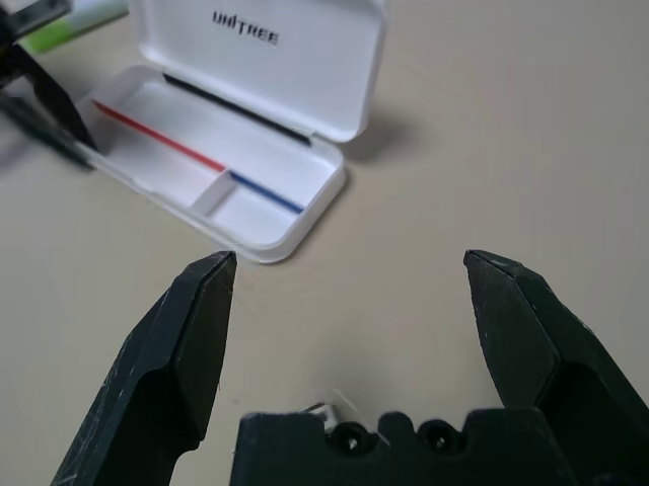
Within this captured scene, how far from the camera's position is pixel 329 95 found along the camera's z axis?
0.791 ft

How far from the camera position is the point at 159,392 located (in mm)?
75

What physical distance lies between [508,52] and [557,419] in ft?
0.99

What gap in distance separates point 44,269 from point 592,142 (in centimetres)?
34.8

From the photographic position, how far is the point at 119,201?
0.26 m

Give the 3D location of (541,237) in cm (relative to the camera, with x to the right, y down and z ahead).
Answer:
(12.4, -0.3, 22.1)

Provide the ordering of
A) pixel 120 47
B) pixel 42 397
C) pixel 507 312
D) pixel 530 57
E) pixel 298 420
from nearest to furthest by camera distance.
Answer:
pixel 298 420 < pixel 507 312 < pixel 42 397 < pixel 530 57 < pixel 120 47

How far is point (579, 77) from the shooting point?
11.12 inches

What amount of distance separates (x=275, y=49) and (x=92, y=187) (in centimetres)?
15.1

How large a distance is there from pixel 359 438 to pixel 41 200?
28.5cm

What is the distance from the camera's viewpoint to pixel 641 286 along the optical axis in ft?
0.66

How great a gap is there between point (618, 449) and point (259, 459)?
60 mm

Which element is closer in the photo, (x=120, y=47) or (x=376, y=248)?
(x=376, y=248)

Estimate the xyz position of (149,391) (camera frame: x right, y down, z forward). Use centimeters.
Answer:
(-3.1, 2.8, 7.3)

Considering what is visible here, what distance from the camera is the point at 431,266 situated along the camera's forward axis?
0.22 metres

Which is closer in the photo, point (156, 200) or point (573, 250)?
point (573, 250)

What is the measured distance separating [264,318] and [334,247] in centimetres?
5.6

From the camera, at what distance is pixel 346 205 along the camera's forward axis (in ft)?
0.80

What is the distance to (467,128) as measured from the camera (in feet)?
0.88

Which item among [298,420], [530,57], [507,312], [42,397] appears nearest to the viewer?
[298,420]

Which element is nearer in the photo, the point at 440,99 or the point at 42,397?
the point at 42,397

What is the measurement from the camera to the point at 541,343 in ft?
0.27

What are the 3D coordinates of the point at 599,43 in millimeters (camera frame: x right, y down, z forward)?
(213, -151, 299)
